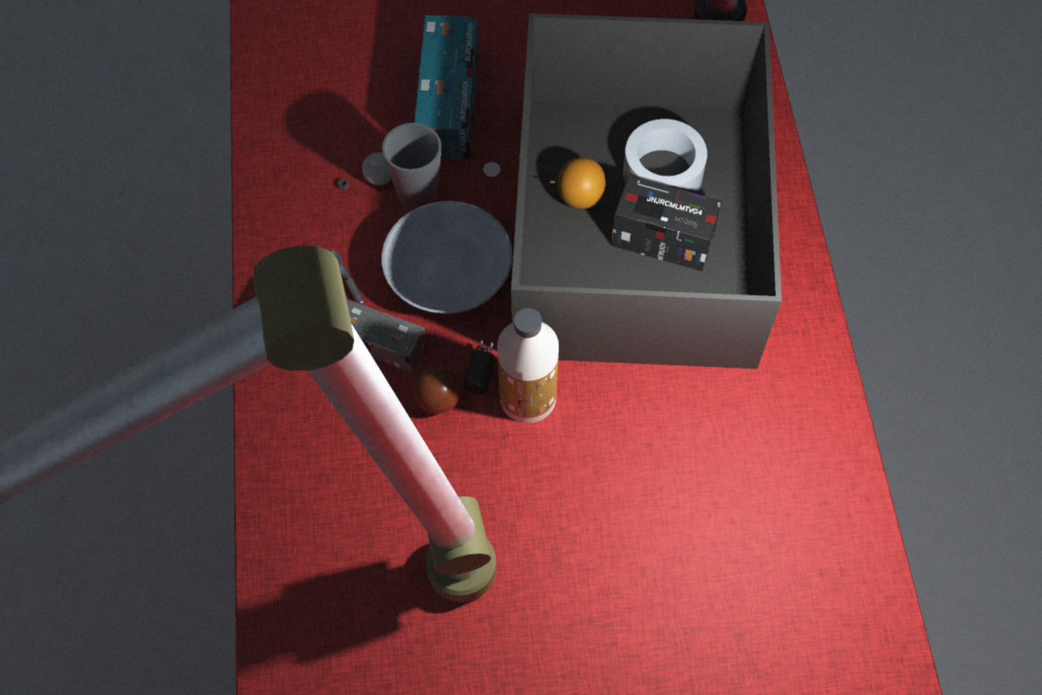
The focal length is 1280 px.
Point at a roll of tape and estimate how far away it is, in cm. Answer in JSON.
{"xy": [669, 141], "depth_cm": 170.1}
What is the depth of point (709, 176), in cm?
170.1
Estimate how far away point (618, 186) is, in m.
1.694
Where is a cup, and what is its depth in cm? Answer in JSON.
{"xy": [413, 155], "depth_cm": 165.9}
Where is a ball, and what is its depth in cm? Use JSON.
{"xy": [376, 169], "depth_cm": 166.6}
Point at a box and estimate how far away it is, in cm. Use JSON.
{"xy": [665, 223], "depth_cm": 157.8}
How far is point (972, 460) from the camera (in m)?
2.425
